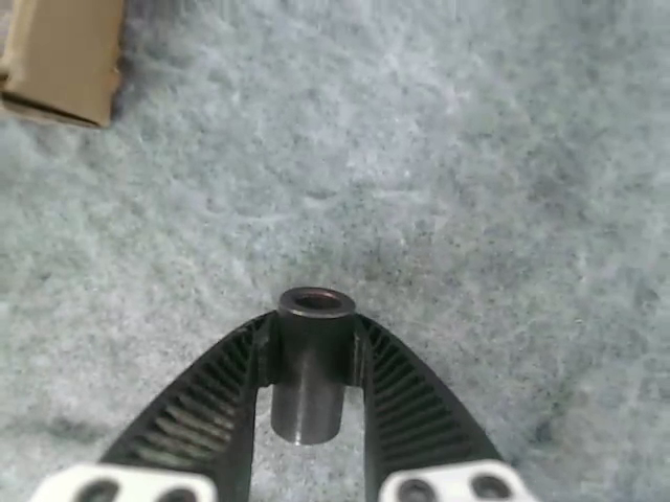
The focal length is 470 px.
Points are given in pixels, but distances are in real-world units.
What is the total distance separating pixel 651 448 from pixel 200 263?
0.138m

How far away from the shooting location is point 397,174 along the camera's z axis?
127 mm

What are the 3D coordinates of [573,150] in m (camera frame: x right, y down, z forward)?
(0.061, -0.027, 0.127)

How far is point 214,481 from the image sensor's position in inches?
2.90

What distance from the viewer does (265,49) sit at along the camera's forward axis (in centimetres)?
12.3

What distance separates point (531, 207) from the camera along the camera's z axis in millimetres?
129

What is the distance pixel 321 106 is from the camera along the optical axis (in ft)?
0.409

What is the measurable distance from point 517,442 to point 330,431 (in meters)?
0.056

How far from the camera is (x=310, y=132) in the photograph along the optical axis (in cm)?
12.5

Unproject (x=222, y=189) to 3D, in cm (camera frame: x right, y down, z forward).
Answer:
(-3.3, -1.6, 12.6)

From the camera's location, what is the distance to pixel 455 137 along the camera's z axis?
12.6 cm

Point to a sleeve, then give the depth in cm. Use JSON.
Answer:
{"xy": [309, 388], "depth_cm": 11.3}

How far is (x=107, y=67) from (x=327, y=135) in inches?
2.18

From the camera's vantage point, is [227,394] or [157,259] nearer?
[227,394]

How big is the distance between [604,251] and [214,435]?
0.362ft

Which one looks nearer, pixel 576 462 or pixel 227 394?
pixel 227 394

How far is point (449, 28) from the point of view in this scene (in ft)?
0.405
